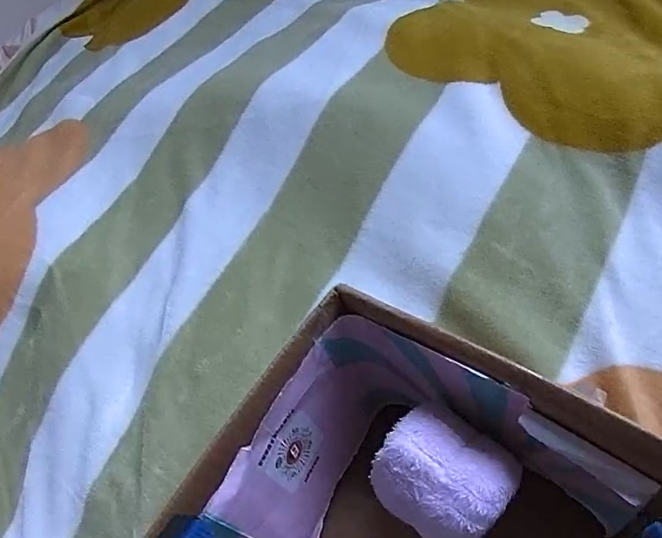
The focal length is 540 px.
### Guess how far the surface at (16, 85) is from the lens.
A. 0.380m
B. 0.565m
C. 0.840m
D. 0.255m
B

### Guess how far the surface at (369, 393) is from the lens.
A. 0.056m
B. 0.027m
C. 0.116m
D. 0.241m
D

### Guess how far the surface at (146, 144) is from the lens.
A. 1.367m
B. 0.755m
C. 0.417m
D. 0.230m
C

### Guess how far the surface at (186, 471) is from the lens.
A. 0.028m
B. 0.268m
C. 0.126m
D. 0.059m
B

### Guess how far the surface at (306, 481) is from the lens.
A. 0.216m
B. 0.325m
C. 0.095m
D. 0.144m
A

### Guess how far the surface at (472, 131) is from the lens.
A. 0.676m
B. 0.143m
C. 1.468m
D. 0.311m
D

